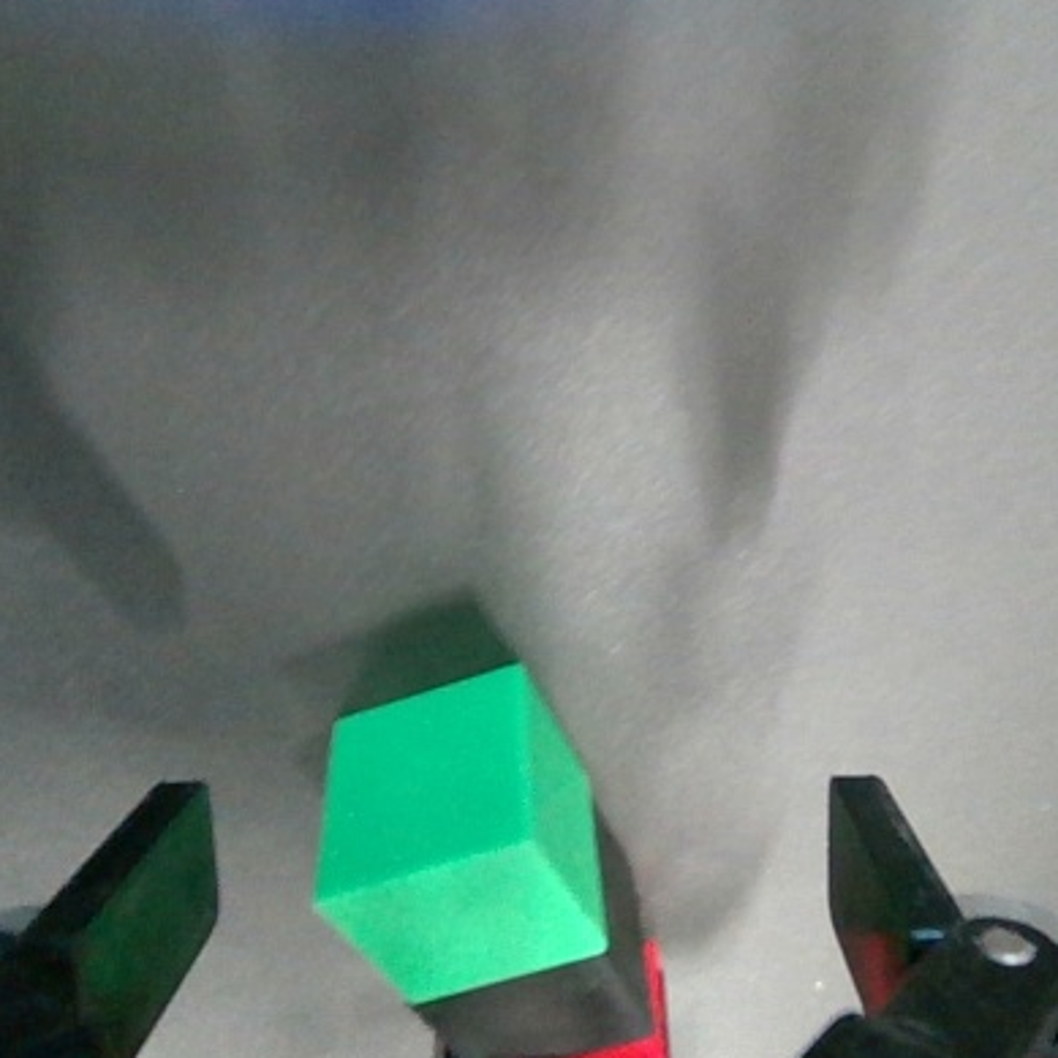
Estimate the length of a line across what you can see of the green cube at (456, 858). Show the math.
Actual span ≈ 4.5 cm
Opposite edges: (412, 697), (490, 983)
Span in pixels = √((490 - 412)² + (983 - 697)²) = 296 px
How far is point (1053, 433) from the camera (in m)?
0.16
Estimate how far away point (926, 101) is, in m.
0.12
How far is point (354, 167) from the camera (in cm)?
12.1
